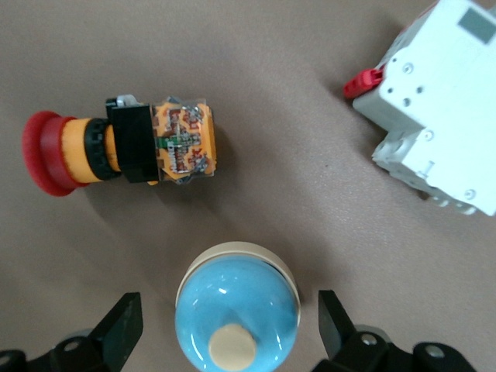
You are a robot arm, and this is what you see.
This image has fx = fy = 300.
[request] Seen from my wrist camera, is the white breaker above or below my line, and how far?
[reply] Should be 98 millimetres up.
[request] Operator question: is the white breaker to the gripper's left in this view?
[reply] no
